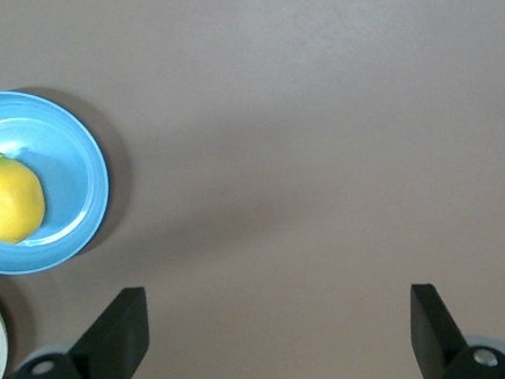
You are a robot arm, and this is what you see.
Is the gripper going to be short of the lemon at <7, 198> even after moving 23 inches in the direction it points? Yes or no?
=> no
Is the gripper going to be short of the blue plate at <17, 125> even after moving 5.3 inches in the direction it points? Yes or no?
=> yes
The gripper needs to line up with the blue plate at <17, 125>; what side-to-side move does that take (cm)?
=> left 30.2 centimetres
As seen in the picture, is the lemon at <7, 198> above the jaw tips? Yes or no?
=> yes
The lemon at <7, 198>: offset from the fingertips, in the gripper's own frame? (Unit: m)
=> left 0.282 metres, down 0.041 metres and forward 0.271 metres
